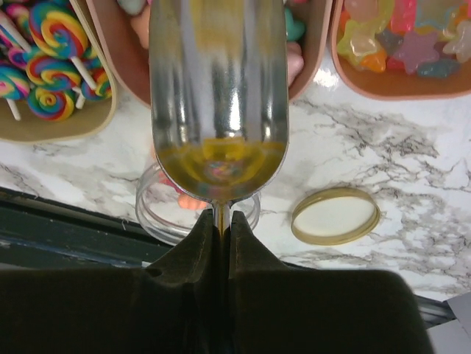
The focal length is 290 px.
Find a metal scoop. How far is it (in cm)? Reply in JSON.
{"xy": [218, 51], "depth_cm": 10.6}
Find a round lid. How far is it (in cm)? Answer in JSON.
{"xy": [337, 215], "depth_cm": 29.5}
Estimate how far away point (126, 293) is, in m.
0.033
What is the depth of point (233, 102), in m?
0.110
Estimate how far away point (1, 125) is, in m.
0.170
